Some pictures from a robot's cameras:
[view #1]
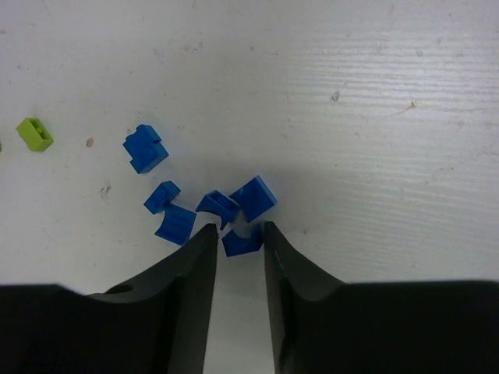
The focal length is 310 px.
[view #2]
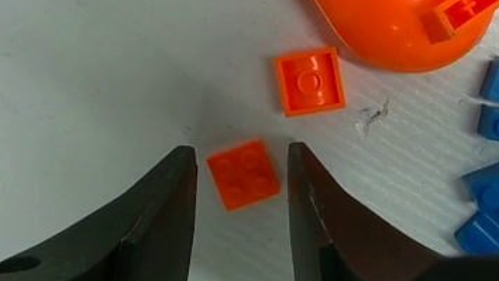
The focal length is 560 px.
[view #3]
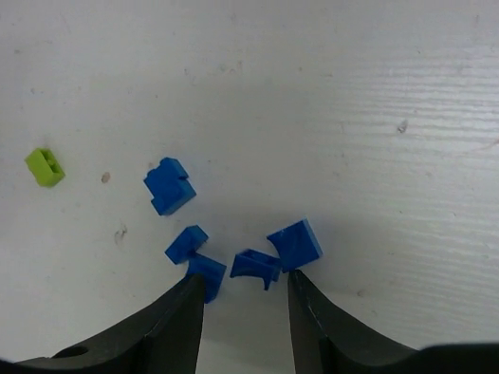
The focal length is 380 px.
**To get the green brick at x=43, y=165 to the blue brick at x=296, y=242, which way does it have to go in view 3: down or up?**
down

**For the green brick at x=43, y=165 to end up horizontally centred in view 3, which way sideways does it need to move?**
right

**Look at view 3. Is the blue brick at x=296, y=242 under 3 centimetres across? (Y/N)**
Y

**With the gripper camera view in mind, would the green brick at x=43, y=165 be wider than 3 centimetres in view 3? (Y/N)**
N

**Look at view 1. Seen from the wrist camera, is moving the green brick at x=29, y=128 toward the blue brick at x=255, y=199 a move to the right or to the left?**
right

